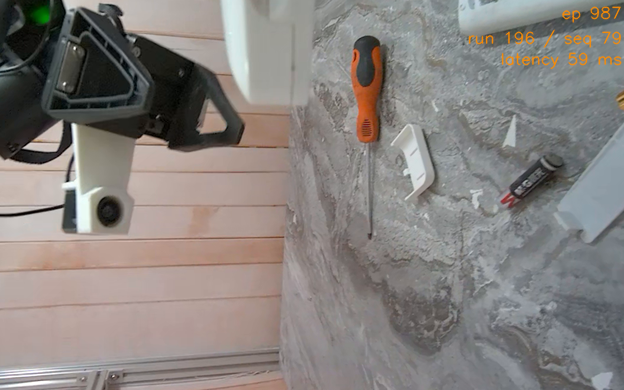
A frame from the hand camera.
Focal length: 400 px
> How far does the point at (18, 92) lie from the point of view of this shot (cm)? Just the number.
27.9
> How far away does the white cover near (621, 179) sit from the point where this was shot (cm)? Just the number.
20.6
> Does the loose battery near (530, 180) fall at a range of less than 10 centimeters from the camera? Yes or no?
No
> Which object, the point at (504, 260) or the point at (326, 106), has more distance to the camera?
point at (326, 106)
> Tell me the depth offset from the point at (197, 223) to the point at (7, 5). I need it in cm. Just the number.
-53.6
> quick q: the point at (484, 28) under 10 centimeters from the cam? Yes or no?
No
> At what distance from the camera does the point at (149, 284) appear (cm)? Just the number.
80.9
